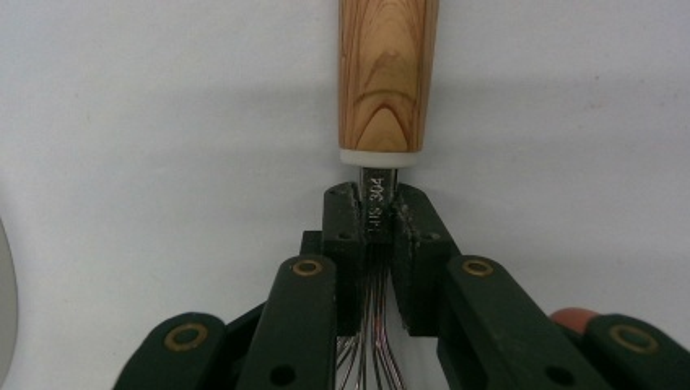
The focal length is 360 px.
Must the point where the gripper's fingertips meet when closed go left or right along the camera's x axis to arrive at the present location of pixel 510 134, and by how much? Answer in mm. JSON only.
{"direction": "right", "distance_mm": 37}

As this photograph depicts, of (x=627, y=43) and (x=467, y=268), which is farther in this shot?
(x=627, y=43)

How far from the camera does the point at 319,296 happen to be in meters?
0.063

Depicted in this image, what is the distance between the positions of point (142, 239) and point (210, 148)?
3.9cm

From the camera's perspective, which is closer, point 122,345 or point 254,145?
point 254,145

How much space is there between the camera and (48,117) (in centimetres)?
10.4

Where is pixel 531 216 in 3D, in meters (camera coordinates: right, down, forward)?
(0.055, 0.007, 0.104)

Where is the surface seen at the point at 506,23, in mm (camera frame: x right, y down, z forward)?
(42, -44, 90)

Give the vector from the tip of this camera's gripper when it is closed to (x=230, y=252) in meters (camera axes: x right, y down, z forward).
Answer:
(-0.045, 0.012, 0.000)

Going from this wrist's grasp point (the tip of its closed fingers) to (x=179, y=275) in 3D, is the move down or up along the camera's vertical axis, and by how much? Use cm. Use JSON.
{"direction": "down", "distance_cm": 2.0}

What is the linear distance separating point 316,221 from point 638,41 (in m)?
0.098

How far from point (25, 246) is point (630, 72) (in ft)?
0.618

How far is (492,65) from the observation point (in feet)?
0.306

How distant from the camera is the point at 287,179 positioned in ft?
0.344

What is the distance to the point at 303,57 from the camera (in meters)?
0.095

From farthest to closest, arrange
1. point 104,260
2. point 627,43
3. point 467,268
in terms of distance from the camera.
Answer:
point 104,260, point 627,43, point 467,268

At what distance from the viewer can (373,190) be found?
3.14 inches

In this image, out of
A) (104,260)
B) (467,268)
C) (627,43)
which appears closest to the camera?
(467,268)

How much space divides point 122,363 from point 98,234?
0.050 meters

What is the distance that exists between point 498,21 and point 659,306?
0.330 ft

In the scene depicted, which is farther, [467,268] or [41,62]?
[41,62]

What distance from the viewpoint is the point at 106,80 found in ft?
0.328

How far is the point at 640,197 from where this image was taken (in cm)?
10.1

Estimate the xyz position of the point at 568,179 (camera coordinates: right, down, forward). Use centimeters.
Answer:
(6.4, -0.4, 10.0)

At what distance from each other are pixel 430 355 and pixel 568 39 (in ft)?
0.314

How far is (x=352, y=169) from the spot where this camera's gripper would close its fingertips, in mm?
21

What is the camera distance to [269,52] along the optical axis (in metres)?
0.096
